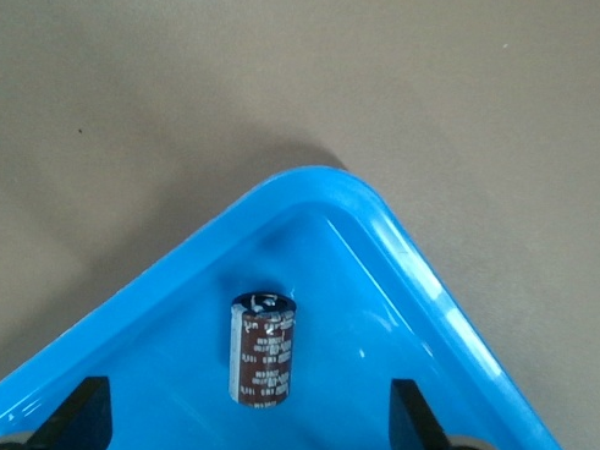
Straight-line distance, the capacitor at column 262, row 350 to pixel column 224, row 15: 14.7 cm.
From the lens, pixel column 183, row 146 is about 21.6 cm away.
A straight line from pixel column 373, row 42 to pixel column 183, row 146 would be 9.7 cm long.
